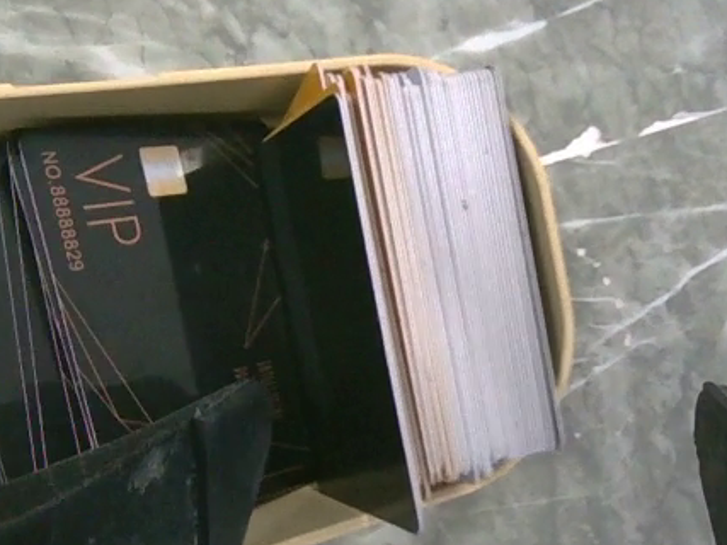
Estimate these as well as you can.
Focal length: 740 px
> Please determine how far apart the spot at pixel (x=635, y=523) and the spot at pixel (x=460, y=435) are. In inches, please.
4.5in
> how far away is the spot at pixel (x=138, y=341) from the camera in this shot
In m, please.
0.175m
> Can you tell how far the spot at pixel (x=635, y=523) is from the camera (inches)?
9.1in
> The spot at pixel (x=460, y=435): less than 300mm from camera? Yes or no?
yes
